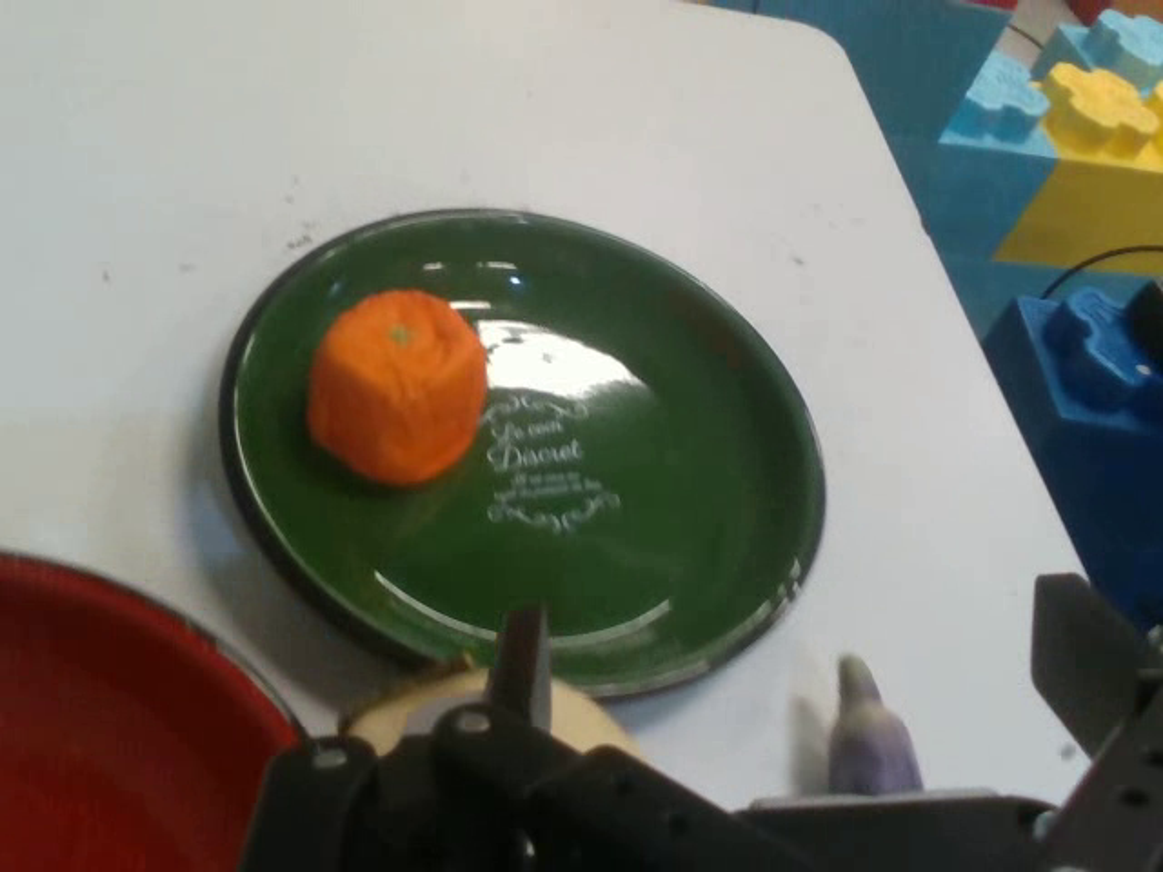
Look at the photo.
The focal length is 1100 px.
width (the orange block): 2.5 inches
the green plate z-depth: 16.8 inches
